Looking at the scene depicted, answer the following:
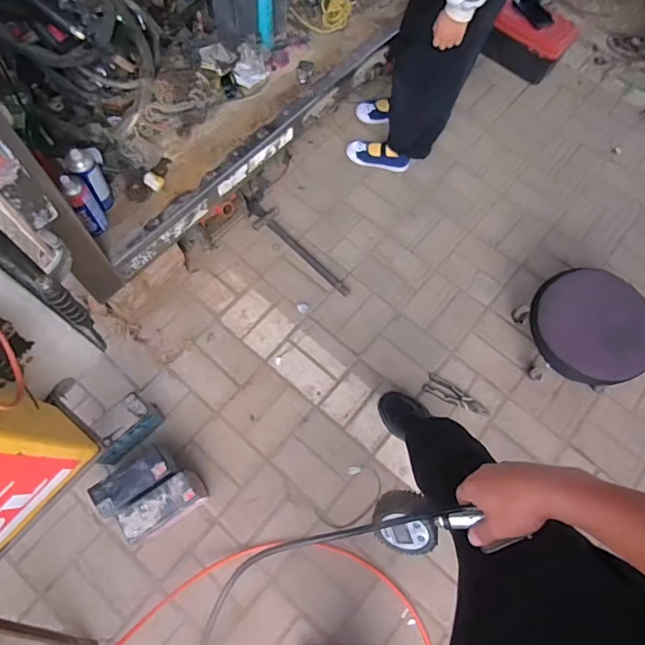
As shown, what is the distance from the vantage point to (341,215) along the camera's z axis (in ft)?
5.05

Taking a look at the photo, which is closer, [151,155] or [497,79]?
[151,155]

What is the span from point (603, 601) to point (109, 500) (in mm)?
971

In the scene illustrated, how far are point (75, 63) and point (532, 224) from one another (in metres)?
1.37

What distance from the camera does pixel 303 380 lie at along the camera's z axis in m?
1.35

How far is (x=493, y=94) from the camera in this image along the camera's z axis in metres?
1.75

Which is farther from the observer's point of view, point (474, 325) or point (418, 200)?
point (418, 200)

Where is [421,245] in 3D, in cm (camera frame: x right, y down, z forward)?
(31.8, -24.7, 154.2)

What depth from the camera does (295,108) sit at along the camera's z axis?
1.34m

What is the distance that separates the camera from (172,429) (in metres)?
1.28

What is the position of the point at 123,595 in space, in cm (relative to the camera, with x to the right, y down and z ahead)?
(-48.9, 67.1, 114.9)

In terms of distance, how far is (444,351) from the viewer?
1419 mm

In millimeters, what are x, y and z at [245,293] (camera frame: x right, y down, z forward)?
(-235, -88, 1441)

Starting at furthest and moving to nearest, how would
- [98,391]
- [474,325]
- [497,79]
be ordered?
[497,79] → [474,325] → [98,391]

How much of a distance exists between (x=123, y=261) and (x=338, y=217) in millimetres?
693

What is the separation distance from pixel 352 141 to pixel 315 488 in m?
1.12

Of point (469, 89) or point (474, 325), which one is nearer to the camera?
point (474, 325)

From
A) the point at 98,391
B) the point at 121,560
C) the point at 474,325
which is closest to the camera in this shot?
the point at 121,560

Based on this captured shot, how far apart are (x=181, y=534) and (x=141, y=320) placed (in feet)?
1.96

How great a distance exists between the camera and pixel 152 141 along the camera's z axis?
1240 millimetres

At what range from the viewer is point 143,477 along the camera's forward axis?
109.3 centimetres

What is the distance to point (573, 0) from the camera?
194.5cm

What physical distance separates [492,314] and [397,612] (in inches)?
33.34
